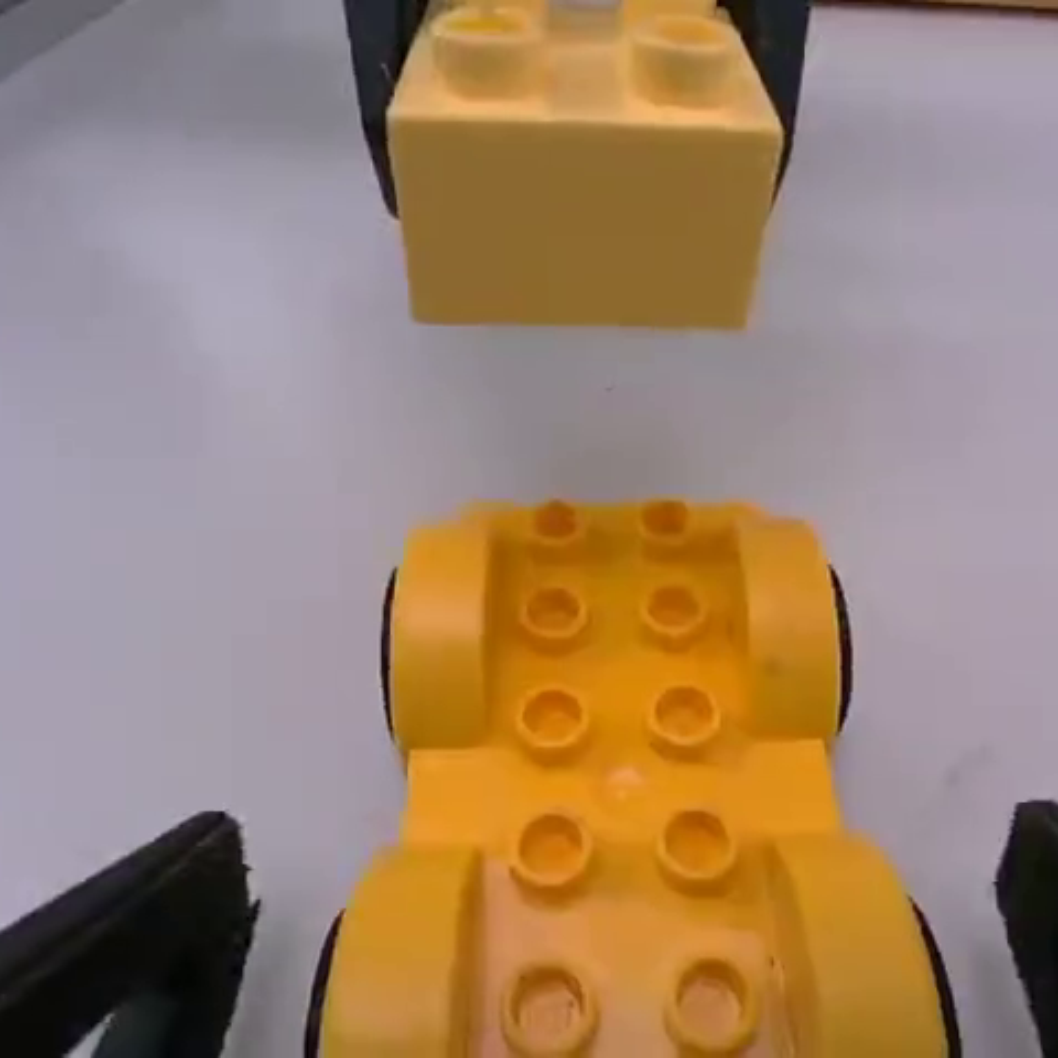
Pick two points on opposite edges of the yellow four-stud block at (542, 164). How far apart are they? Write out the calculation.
Physical size ≈ 3.2 cm
Opposite edges: (391, 164), (779, 164)
Size in pixels = 779 - 391 = 388 px
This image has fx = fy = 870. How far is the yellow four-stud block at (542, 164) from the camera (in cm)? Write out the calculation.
Distance from the camera = focal length × physical size / size in pixels = 870 × 3.2 / 388 = 7.2 cm
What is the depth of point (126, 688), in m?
0.136
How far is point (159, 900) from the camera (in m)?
0.078
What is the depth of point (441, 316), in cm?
7.8
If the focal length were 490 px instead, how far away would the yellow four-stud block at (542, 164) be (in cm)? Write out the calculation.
Distance from the camera = focal length × physical size / size in pixels = 490 × 3.2 / 388 = 4.0 cm
